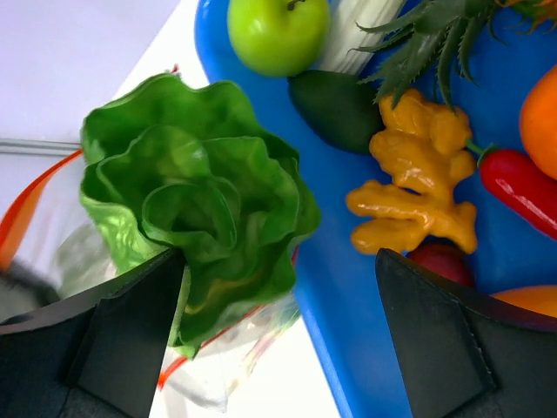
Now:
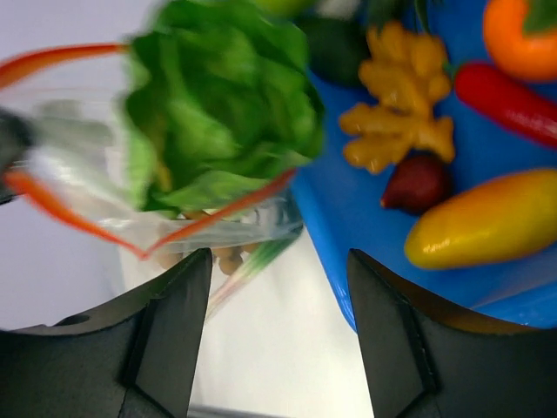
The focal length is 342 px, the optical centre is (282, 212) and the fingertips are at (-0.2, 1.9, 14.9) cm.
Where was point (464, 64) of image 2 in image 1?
[490, 149]
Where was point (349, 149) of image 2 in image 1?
[358, 232]
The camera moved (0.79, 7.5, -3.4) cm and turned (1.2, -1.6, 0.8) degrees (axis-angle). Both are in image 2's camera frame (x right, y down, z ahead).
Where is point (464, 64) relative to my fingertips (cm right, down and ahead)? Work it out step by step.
Match in image 1: (490, 149)
Lens distortion: small
With the camera's turn undone = (490, 149) rotated by (-1.2, 1.6, -0.8) degrees = (502, 152)
Shift in y = 152 - 64 = 88 px
Pixels from centre = 152 - 212 = -60 px
Depth = (focal length * move down - pixels from centre * move ahead) / shift = (342 * 7.5 - (-60) * (-3.4)) / 88 = (2565 - 204) / 88 = 2361 / 88 = 26.8 cm
Right of the camera ~ 14.5 cm
Down from the camera ~ -11.7 cm
Offset = (right, down, depth) - fingertips = (14.5, -11.7, 26.8) - (-0.2, 1.9, 14.9) = (14.7, -13.6, 11.9) cm
Would closing now pinch that exact spot? no
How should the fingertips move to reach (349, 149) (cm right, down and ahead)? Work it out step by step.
Match in image 1: (358, 232)
Lens distortion: small
With the camera's turn undone = (358, 232) rotated by (-1.2, 1.6, -0.8) degrees = (369, 238)
Shift in y = 238 - 149 = 89 px
Pixels from centre = 238 - 212 = 26 px
Depth = (focal length * move down - pixels from centre * move ahead) / shift = (342 * 7.5 - 26 * (-3.4)) / 89 = (2565 - (-88.4)) / 89 = 2653.4 / 89 = 29.8 cm
Right of the camera = (x - centre x) * depth / focal length = (349 - 282) * 29.8 / 342 = 5.8 cm
Down from the camera = (y - centre y) * depth / focal length = (149 - 212) * 29.8 / 342 = -5.5 cm
Offset = (right, down, depth) - fingertips = (5.8, -5.5, 29.8) - (-0.2, 1.9, 14.9) = (6.0, -7.4, 14.9) cm
Would closing now pinch that exact spot? no
